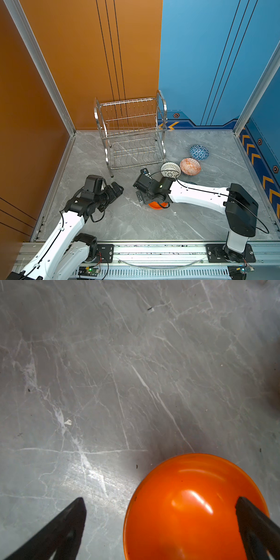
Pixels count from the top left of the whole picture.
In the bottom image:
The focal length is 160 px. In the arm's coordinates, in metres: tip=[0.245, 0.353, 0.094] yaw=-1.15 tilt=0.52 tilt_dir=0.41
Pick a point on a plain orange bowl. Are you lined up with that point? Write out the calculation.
Plain orange bowl: pixel (184, 510)
Going straight down, the gripper lands at: (158, 468)
Error right in the picture ≈ 0.025 m
Error up in the picture ≈ -0.031 m
Picture right, in the arm's axes = (cos(yaw), sin(yaw)) = (cos(-1.15), sin(-1.15)) = (0.408, -0.913)
Picture up, in the arm's axes = (-sin(yaw), cos(yaw)) = (0.913, 0.408)
Move = error right × picture right + error up × picture up = 0.025 × (0.408, -0.913) + (-0.031) × (0.913, 0.408) = (-0.018, -0.035) m
New position = tip + move = (0.245, 0.353) + (-0.018, -0.035) = (0.227, 0.318) m
Distance to move = √((-0.018)² + (-0.035)²) = 0.039 m
Lined up (within 0.02 m)? 0.039 ≥ 0.02, so no
